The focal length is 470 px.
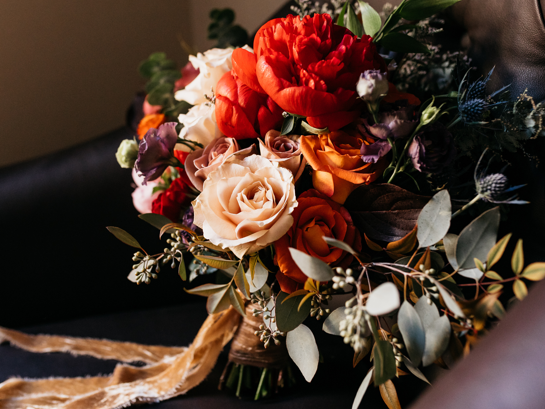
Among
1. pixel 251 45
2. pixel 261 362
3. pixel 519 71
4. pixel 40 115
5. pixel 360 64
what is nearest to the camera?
pixel 360 64

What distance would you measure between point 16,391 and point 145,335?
0.20m

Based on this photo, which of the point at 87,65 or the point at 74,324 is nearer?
the point at 74,324

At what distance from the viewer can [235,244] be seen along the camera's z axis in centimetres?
40

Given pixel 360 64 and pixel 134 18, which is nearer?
pixel 360 64

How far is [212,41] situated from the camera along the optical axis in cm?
141

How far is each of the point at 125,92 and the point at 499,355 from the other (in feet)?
4.44

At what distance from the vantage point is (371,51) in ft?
1.43

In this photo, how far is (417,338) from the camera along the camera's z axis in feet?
1.20

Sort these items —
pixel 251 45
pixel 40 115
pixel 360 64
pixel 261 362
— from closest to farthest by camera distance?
1. pixel 360 64
2. pixel 261 362
3. pixel 251 45
4. pixel 40 115

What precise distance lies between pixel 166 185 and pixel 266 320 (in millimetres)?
213

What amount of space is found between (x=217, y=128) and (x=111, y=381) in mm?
416

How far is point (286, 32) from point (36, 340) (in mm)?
649

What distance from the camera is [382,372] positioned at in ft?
1.15

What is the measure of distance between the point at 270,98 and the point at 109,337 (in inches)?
21.2

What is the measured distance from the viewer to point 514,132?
0.44m

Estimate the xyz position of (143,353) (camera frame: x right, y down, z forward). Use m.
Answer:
(-0.20, 0.23, 0.74)

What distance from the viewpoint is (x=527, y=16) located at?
494mm

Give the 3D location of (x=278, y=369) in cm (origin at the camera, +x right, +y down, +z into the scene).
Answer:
(1, 21, 62)

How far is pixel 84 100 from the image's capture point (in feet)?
4.41

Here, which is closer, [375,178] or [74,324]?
[375,178]

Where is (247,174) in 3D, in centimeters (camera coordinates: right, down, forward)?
(-2, -3, 43)

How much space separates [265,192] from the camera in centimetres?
42
